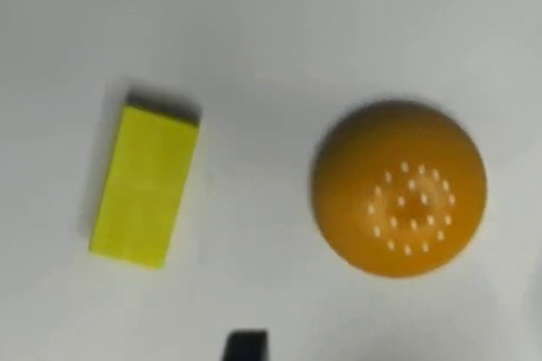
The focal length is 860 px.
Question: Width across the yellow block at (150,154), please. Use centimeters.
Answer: 2.8 centimeters

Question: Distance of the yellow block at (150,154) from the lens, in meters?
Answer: 0.320 meters

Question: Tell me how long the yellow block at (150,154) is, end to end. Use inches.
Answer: 2.3 inches

